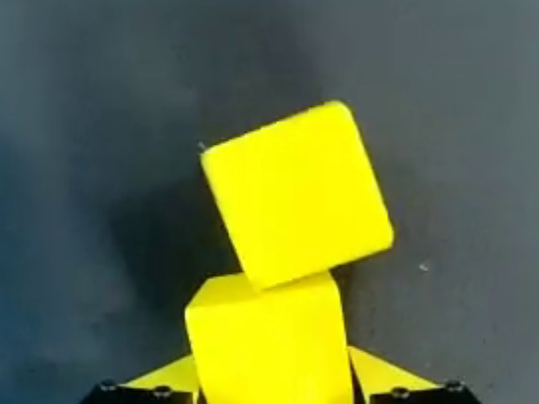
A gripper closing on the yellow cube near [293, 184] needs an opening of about 2.8 cm.
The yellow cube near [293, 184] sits 7.7 cm from the camera.
